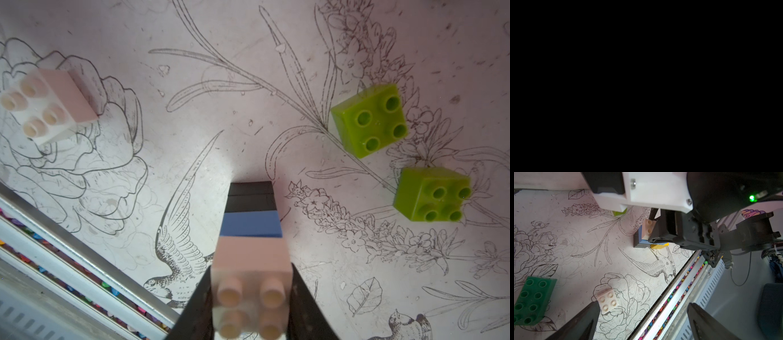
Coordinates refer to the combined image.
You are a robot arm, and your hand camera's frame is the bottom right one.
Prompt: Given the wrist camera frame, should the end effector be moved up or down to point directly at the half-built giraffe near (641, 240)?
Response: up

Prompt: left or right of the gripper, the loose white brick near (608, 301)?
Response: left

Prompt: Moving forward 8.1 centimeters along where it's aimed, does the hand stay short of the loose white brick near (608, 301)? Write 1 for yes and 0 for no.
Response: 0

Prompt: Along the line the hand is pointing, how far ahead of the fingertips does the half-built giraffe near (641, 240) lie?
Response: 11.3 centimeters

